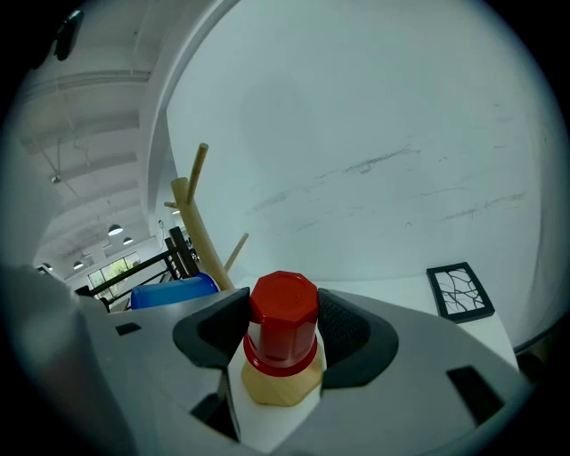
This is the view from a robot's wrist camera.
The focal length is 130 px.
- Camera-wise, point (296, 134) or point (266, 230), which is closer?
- Point (296, 134)
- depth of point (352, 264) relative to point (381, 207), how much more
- 0.078 meters
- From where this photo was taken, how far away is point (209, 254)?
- 0.141 meters
